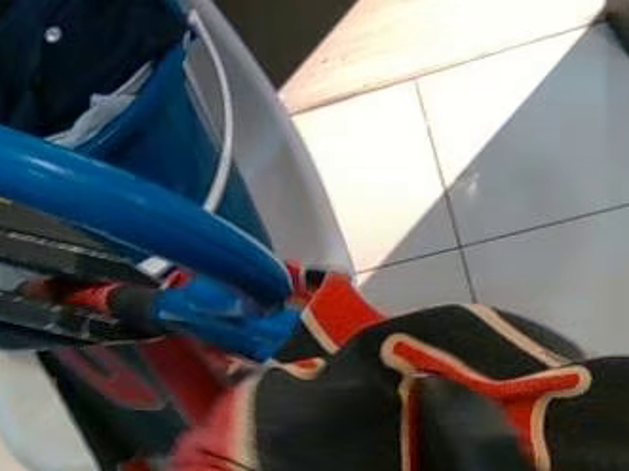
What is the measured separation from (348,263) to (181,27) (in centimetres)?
26.9

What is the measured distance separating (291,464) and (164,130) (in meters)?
0.551

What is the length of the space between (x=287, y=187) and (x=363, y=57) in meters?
0.715

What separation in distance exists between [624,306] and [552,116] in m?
0.364

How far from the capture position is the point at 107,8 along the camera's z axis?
0.633 m

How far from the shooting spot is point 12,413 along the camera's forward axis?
76.2cm

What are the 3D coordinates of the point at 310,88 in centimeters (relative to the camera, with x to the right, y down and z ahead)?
(-0.8, -27.2, 143.5)

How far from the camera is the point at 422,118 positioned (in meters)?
1.291

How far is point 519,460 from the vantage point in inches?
2.86

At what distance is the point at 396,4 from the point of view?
150.4 cm

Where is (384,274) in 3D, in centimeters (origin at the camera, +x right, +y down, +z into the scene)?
(10.4, 5.7, 113.8)

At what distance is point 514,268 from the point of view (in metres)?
1.081

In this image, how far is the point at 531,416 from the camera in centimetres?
11.1

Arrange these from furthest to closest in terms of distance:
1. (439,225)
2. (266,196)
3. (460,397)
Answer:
(439,225) → (266,196) → (460,397)

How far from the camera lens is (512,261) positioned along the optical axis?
109.1cm

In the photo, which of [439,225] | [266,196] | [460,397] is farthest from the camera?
[439,225]

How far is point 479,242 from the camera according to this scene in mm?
1123

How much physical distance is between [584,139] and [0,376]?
2.922ft

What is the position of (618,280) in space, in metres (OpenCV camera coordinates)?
(0.402, 0.059, 1.022)

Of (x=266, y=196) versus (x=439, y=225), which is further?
(x=439, y=225)

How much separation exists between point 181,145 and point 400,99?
757mm
